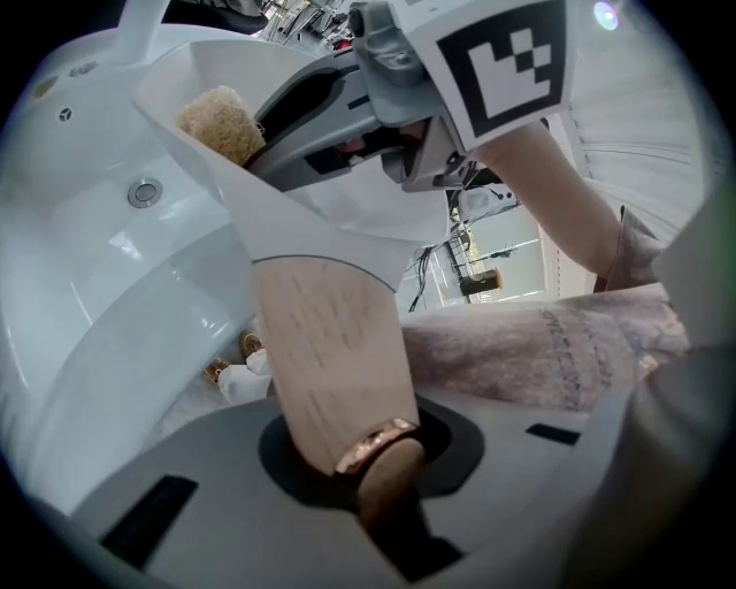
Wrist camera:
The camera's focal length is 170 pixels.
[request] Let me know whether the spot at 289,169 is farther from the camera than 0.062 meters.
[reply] yes
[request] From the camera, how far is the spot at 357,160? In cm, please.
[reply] 8.2 centimeters
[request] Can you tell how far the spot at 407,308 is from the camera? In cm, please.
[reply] 213.9 centimeters
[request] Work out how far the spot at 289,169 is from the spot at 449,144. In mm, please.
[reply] 83 millimeters
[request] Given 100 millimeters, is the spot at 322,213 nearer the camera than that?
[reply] no
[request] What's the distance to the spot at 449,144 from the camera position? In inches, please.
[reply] 2.5 inches
